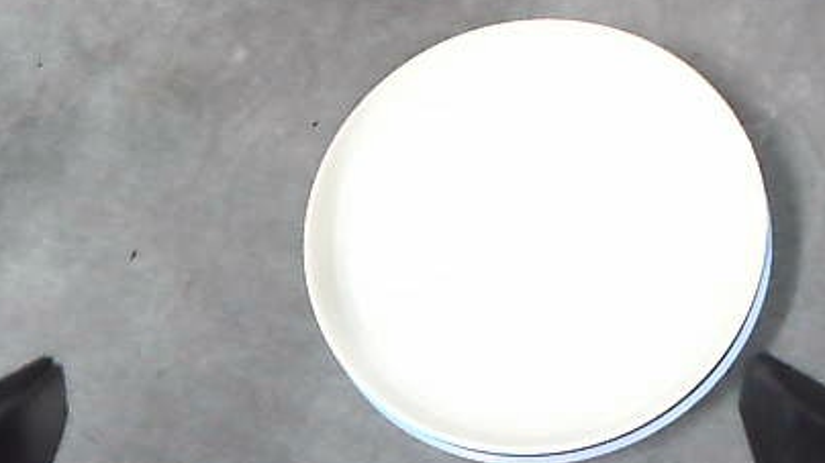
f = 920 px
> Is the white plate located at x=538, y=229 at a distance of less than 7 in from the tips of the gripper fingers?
no
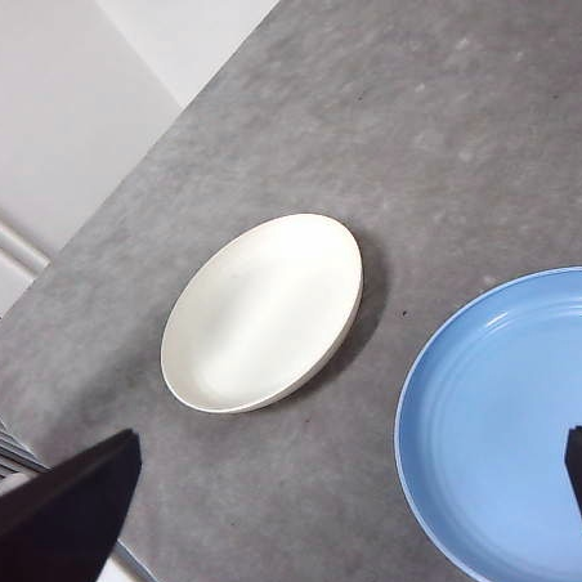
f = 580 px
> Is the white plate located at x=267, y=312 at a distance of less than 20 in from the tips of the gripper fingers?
yes
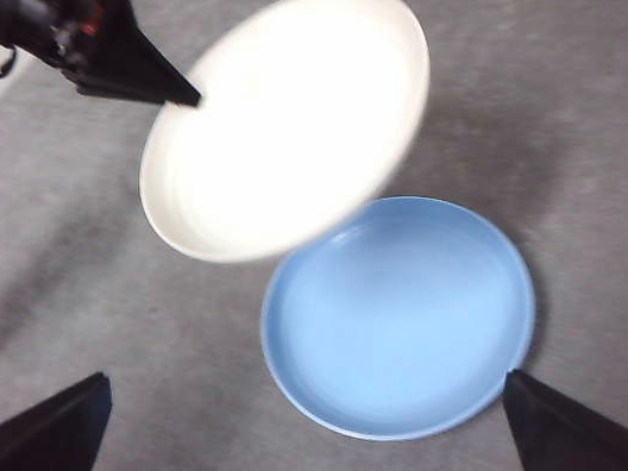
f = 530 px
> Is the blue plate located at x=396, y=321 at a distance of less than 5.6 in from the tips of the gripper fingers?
no
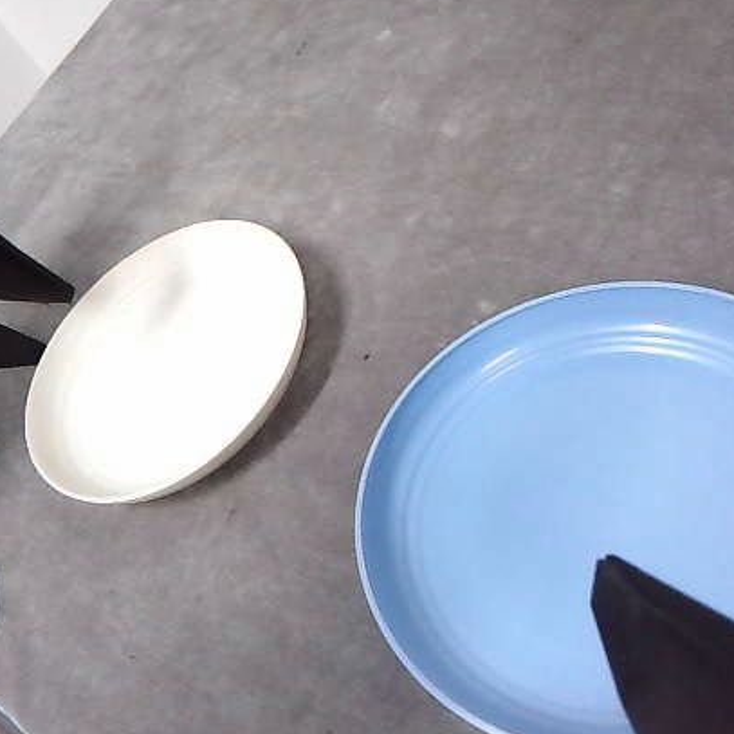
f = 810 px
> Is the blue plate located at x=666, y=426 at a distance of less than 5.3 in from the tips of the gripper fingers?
no
